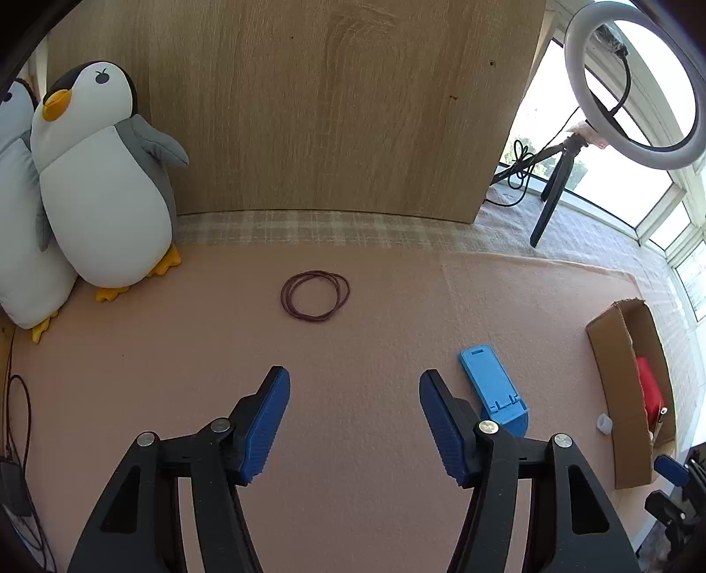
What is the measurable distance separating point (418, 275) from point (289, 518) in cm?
24.2

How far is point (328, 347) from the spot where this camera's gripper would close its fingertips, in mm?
84

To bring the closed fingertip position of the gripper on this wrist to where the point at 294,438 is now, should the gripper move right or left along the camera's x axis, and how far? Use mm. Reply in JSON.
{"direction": "left", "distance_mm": 43}

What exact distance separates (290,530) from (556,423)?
26.4 cm

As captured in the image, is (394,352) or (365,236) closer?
(394,352)

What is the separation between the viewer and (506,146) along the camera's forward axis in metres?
0.329

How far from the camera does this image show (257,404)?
3.36 inches

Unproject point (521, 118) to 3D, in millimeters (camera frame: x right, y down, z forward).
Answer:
(279, -304, 314)

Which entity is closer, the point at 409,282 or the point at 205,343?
the point at 205,343

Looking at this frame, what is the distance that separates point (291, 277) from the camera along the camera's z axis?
23.6 cm

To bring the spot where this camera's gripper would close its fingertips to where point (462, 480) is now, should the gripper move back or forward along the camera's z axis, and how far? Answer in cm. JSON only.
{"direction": "back", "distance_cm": 7.1}

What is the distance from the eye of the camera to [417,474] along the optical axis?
6.68 inches

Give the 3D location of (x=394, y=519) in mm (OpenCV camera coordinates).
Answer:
(29, 160, 149)

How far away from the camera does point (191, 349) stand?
7.39 inches

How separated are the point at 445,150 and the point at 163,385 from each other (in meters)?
0.346

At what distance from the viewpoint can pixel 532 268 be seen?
309 mm

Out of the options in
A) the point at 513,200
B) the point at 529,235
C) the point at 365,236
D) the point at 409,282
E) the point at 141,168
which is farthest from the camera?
the point at 513,200

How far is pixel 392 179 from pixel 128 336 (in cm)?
30.5

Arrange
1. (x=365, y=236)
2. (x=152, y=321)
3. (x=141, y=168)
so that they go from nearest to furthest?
(x=141, y=168), (x=152, y=321), (x=365, y=236)

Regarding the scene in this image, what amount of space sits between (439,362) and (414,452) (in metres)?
0.079

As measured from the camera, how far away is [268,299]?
224mm

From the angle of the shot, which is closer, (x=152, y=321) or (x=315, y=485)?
(x=315, y=485)

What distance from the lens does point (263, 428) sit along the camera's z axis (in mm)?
80

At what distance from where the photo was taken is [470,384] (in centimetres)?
21.4

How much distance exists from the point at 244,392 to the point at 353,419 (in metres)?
0.083

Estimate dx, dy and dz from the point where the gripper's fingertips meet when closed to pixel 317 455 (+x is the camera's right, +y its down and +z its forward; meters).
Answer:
(-0.026, 0.074, 0.037)

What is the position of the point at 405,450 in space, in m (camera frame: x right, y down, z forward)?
(0.038, 0.112, 0.179)
